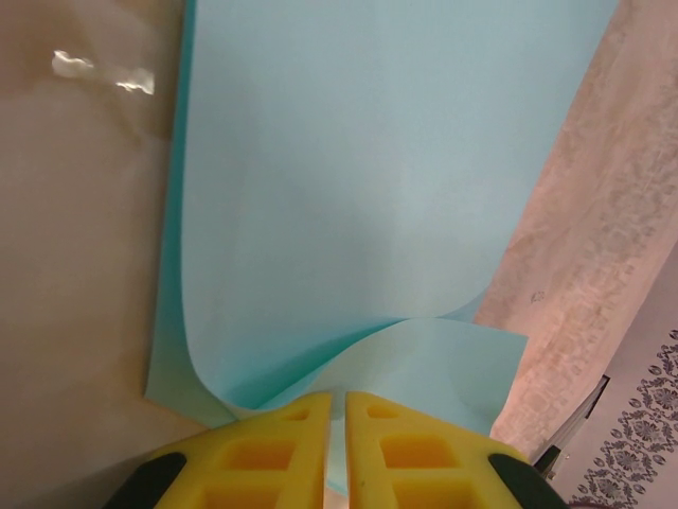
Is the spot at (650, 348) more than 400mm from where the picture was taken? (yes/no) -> Yes.
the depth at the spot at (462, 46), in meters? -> 0.073
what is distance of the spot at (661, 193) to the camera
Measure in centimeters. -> 27.4
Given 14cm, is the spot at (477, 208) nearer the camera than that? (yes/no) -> Yes.
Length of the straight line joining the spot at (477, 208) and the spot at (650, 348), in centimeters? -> 65.5
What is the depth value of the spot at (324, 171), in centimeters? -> 6.4
